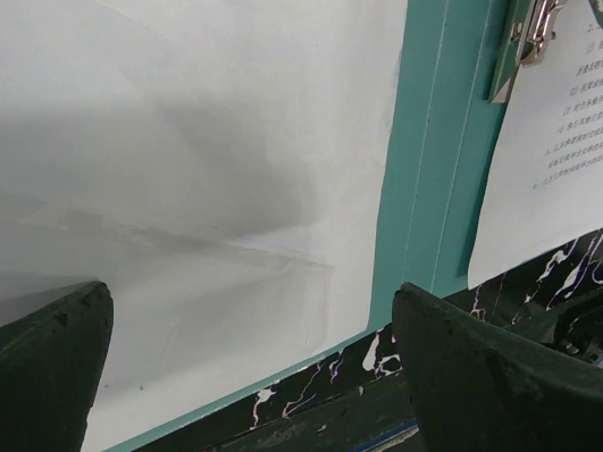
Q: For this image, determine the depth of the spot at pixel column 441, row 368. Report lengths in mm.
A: It's about 113 millimeters away.
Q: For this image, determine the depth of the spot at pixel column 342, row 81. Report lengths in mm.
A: It's about 153 millimeters away.
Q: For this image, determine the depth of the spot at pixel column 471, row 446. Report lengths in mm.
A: It's about 98 millimeters away.
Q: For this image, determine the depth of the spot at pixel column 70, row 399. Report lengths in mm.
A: It's about 113 millimeters away.
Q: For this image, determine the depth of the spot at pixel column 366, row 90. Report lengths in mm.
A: It's about 160 millimeters away.
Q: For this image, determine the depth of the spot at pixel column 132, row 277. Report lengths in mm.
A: It's about 147 millimeters away.
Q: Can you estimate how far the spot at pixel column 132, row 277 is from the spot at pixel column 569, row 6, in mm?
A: 185 millimeters
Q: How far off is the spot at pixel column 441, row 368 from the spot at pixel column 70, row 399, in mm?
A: Approximately 87 millimeters.
